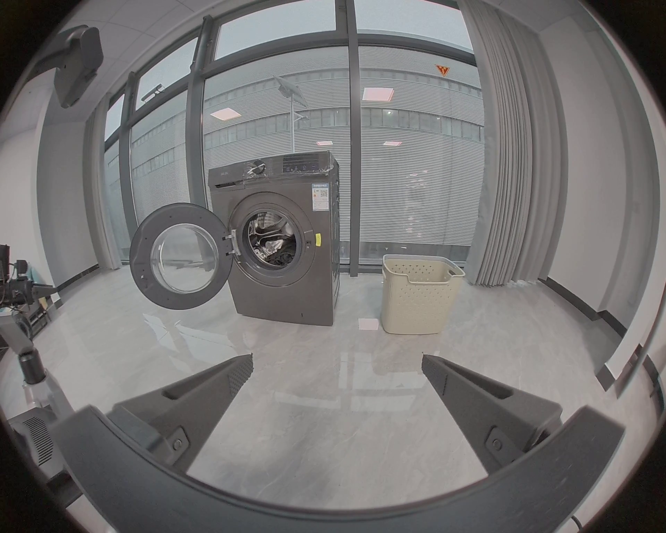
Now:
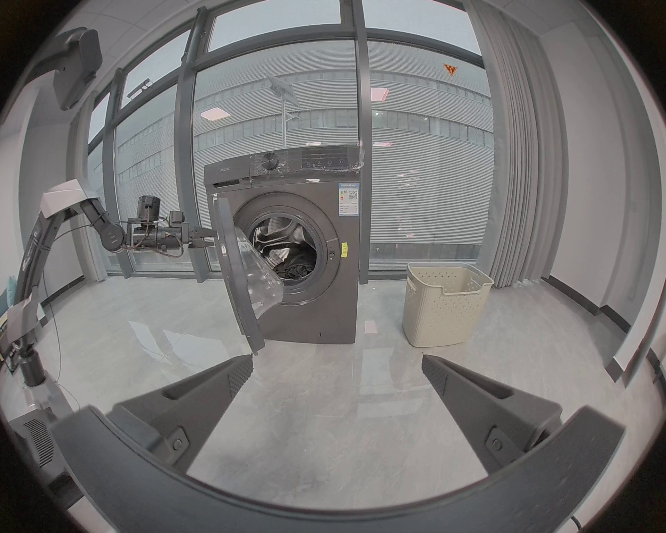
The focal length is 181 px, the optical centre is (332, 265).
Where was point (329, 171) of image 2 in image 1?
[304, 174]
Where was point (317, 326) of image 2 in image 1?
[299, 307]
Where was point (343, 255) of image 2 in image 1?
[318, 244]
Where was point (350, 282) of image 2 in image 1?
[325, 268]
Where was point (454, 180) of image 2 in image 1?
[444, 179]
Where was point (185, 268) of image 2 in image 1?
[194, 258]
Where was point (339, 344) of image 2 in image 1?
[319, 325]
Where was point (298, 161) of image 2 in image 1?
[280, 167]
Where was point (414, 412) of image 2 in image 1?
[374, 388]
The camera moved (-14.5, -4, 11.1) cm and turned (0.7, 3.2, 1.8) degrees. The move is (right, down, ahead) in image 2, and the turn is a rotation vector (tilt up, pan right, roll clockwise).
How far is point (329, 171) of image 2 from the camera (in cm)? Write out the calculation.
Match in image 1: (304, 174)
Lens distortion: too large to triangulate
Depth ≈ 53.0 cm
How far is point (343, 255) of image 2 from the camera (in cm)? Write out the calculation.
Match in image 1: (318, 244)
Lens distortion: small
Corrected for the turn = (318, 244) rotated by (-0.7, -3.2, -1.8) degrees = (307, 247)
Disparity in x = 307 − 343 = -36 px
Pixels from centre = 307 − 332 = -25 px
Depth = (focal length × move right − pixels from centre × move ahead) / disparity = (181 × (-14.5) − (-25) × 11.1) / (-36) = (-2624.5 − (-277.5)) / (-36) = -2347 / (-36) = 65.2 cm
